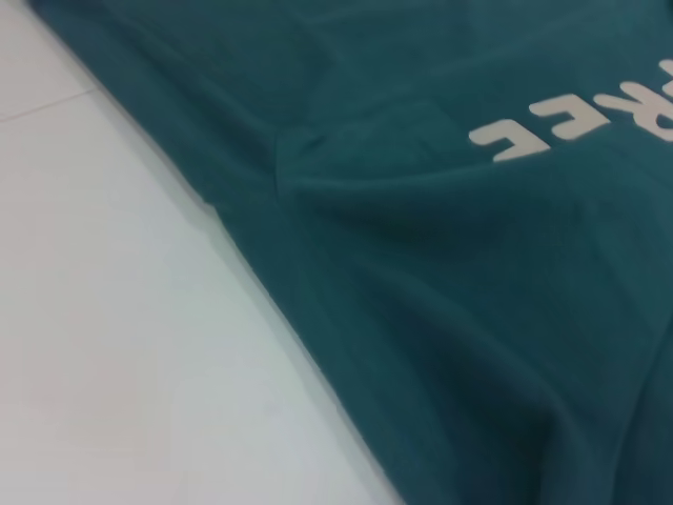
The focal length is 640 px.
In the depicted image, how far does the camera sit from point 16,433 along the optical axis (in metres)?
0.230

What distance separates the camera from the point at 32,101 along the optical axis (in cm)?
36.7

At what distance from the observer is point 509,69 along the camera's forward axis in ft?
1.222

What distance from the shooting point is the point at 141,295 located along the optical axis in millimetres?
271

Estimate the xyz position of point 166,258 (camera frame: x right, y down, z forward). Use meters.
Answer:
(-0.073, 0.001, 0.285)

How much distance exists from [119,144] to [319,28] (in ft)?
0.495

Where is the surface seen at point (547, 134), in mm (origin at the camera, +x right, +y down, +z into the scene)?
(111, -63, 330)

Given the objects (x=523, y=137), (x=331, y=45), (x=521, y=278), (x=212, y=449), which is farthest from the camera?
(x=331, y=45)

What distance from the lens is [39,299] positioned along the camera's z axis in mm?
271

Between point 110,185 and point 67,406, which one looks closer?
point 67,406

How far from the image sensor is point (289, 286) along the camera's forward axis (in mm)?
271

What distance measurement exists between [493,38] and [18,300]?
0.304 m

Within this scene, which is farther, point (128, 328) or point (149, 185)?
point (149, 185)

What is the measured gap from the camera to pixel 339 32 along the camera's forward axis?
40.5cm

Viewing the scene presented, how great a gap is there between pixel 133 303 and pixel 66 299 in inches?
1.12

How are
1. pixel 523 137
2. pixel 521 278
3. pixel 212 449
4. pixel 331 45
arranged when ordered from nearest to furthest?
pixel 212 449 < pixel 521 278 < pixel 523 137 < pixel 331 45

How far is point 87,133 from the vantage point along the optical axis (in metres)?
0.346

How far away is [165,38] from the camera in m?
0.405

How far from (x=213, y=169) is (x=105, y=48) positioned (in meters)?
0.142

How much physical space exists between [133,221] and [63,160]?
6.3 cm

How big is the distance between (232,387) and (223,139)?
0.481ft

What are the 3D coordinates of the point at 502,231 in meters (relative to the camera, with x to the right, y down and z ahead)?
(0.076, -0.011, 0.286)

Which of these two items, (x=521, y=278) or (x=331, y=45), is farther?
(x=331, y=45)
